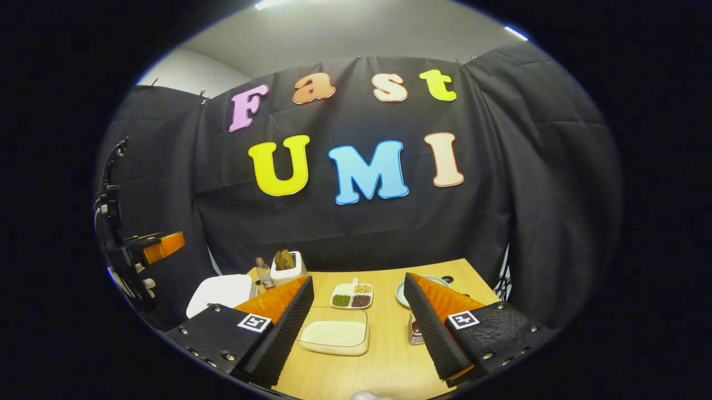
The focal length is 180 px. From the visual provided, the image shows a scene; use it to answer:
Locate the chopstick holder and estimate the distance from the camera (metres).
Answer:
[414, 332], 0.314 metres

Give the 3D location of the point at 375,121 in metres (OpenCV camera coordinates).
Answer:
(0.089, -0.461, 0.806)

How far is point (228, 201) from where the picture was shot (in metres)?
0.819

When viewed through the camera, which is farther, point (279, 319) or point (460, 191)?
point (460, 191)

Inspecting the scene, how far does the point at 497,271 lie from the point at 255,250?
142.8 centimetres

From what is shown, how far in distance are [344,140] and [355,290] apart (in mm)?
755

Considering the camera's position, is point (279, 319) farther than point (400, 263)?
No

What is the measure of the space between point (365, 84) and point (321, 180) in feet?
2.160

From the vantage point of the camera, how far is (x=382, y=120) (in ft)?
2.641

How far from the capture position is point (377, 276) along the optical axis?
73.4 centimetres

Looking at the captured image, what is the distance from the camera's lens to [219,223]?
80.4 centimetres

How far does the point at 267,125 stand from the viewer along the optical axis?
2.636ft

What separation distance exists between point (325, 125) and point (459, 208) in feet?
2.707

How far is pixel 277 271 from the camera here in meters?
0.551

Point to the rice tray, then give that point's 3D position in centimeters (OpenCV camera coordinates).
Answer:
(334, 336), at (-7.0, 45.0, 38.9)

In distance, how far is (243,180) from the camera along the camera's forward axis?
828 mm

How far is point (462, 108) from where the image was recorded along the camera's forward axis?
772 millimetres

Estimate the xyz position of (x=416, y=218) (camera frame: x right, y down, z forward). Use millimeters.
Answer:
(286, 80, 839)
